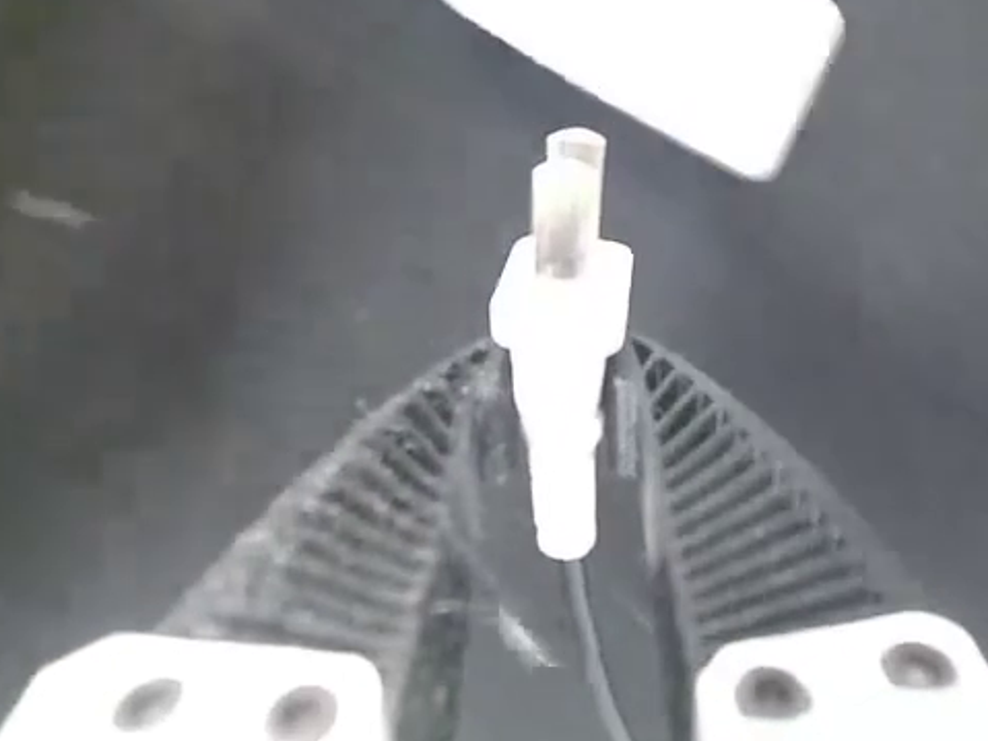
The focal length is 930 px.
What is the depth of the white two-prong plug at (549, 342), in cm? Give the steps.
Actual span ≈ 1.6 cm
Edge pixels: (494, 337), (617, 349)
Span in pixels = √((617 - 494)² + (349 - 337)²) = 124 px
Depth = focal length · actual span / span in pixels = 930 · 1.6 / 124 = 12.0 cm
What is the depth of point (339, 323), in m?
0.162
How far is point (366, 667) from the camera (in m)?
0.075
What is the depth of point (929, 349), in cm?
16.7
